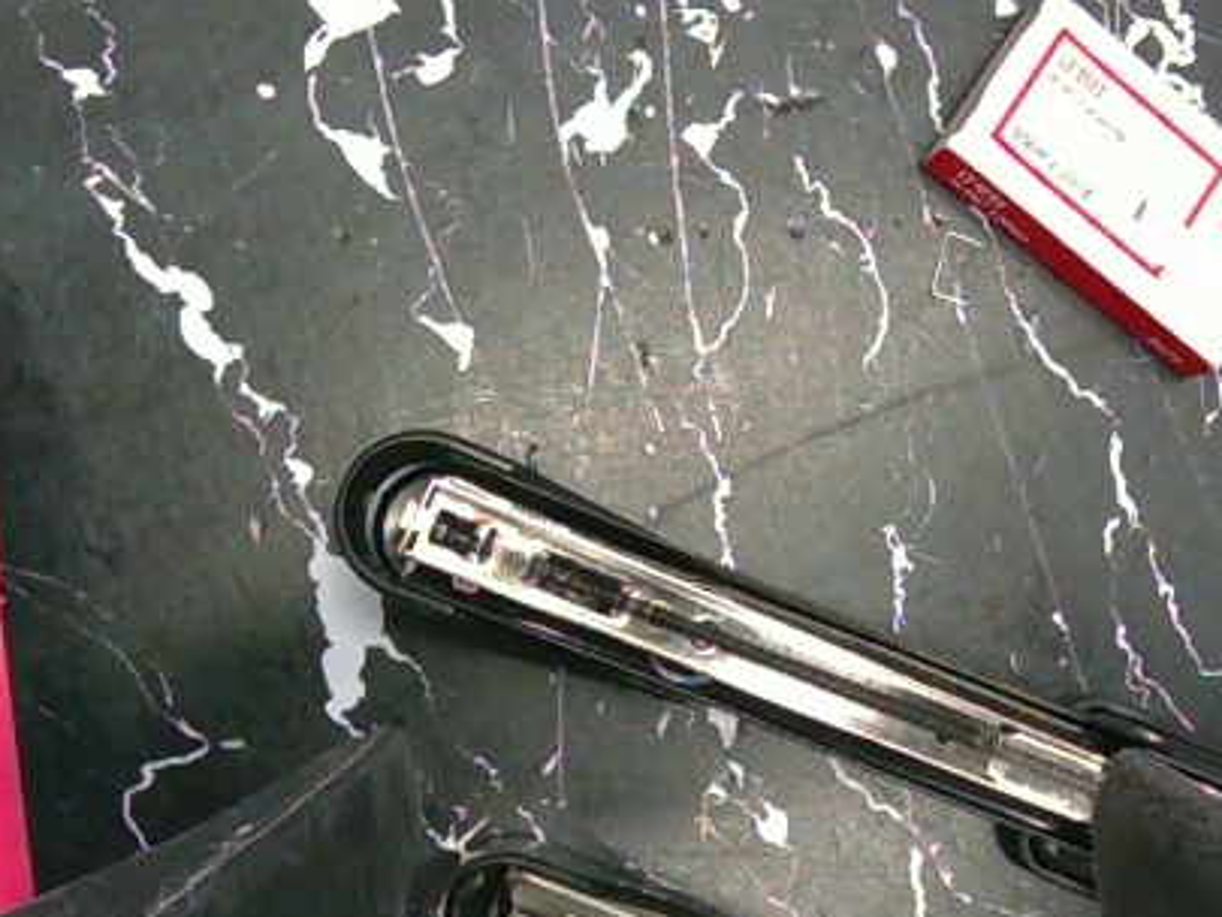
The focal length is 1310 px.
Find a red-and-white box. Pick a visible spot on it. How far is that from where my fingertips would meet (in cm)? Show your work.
Where the fingertips would meet: pixel (742, 768), depth ≈ 14.9 cm
Red-and-white box: pixel (1084, 155), depth ≈ 24.3 cm
Ahead = object depth - fingertip depth = 24.3 - 14.9 = 9.4 cm
Right of the fingertips ≈ 6.2 cm
Down from the fingertips ≈ -10.3 cm
Distance = √(ahead² + right² + down²) = √(9.4² + 6.2² + (-10.3)²) = 15.3 cm
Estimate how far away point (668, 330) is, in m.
0.236
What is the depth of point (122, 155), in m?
0.214
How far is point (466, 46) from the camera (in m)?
0.226
